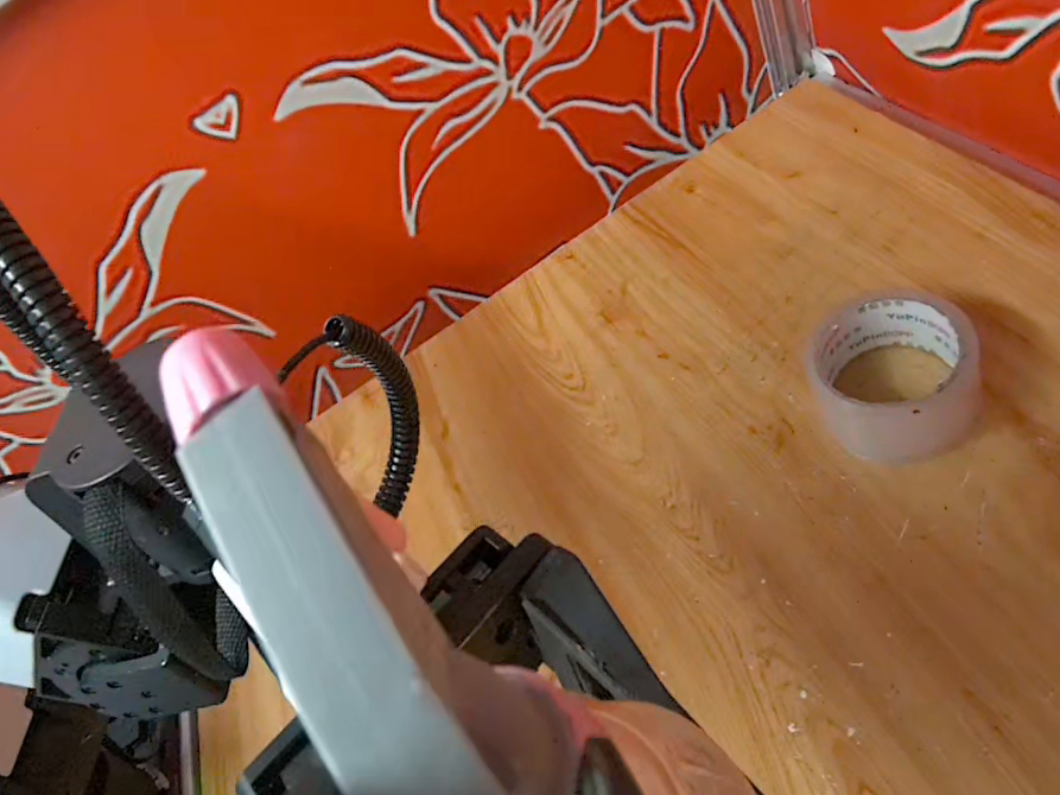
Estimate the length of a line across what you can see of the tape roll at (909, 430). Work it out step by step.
Physical size ≈ 10.2 cm
Edges: (874, 294), (925, 458)
Size in pixels = √((925 − 874)² + (458 − 294)²) = 172 px
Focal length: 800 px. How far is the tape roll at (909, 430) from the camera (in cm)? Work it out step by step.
Depth = focal length × physical size ÷ size in pixels = 800 × 10.2 ÷ 172 = 47.4 cm
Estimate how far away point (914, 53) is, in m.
0.64
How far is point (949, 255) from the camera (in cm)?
55.8
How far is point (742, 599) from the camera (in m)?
0.47
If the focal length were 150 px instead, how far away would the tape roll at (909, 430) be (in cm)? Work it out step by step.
Depth = focal length × physical size ÷ size in pixels = 150 × 10.2 ÷ 172 = 8.9 cm
